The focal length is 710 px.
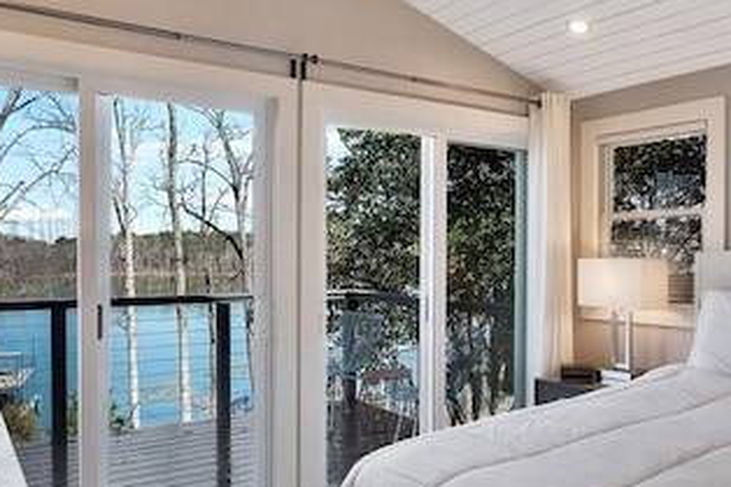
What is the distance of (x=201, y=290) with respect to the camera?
131 inches

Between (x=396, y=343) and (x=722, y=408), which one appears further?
(x=396, y=343)

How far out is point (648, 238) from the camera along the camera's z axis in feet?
13.1

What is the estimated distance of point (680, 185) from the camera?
12.5 ft

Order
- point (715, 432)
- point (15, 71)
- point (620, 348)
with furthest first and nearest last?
point (620, 348), point (15, 71), point (715, 432)

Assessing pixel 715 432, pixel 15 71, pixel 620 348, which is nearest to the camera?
pixel 715 432

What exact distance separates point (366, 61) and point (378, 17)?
0.25 m

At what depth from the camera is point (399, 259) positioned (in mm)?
4003

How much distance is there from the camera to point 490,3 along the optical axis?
138 inches

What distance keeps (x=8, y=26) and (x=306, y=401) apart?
1.98m

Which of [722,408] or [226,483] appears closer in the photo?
[722,408]

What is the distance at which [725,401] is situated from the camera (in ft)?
8.47

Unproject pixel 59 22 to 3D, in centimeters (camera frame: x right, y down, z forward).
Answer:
(-118, -86, 290)

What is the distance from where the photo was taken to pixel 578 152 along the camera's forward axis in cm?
434

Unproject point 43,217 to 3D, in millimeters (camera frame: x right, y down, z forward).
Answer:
(-1279, -101, 2996)

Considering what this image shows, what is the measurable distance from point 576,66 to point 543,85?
1.12 feet

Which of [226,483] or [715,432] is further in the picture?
[226,483]

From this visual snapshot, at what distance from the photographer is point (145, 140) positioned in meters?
3.16

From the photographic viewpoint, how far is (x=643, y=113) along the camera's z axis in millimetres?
3936

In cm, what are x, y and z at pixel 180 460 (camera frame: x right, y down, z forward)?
(-86, 103, 344)

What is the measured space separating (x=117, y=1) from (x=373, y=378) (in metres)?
2.26

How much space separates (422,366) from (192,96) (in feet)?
6.23

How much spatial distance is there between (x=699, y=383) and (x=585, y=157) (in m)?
1.83
